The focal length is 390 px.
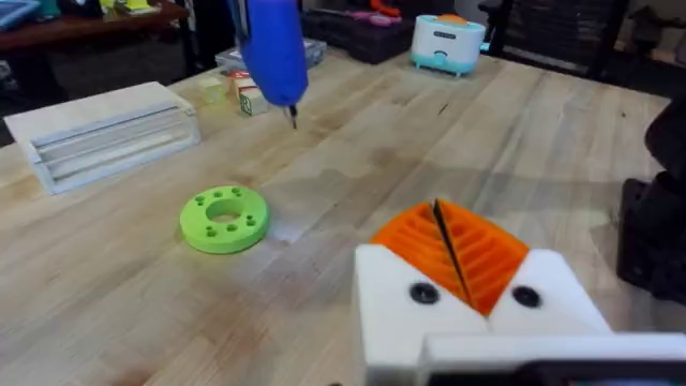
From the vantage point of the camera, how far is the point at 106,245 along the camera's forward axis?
14.99 inches

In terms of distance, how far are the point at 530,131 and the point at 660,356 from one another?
23.60 inches

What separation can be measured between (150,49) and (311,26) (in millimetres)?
2951

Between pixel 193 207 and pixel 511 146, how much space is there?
1.475 ft

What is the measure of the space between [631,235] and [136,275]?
49.9cm

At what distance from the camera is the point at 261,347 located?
0.31 meters

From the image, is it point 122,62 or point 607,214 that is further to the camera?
point 122,62

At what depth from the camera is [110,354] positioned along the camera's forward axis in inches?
11.64

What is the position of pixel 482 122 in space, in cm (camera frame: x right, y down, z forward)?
(23.1, -12.0, 63.2)

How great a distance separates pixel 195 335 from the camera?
31.2 cm

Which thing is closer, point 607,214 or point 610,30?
point 607,214

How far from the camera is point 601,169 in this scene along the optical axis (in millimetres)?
540

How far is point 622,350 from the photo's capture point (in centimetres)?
8.7

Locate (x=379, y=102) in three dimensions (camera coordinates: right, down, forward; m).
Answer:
(0.069, -0.163, 0.672)

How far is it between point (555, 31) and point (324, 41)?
113.4 centimetres

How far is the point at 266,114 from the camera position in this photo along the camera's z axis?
0.61 meters

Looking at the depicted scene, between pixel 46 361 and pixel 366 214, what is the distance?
306 millimetres

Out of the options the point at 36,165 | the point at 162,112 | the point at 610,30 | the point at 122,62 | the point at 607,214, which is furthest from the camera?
the point at 122,62

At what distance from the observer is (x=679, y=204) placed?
1.230 feet

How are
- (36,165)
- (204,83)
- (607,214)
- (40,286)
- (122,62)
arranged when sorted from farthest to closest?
(122,62) > (204,83) > (607,214) > (36,165) > (40,286)

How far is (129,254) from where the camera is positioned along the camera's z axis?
1.226ft

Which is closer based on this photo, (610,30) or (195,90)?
(195,90)

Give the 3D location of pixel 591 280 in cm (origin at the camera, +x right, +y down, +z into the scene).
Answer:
(24.6, 8.2, 38.1)
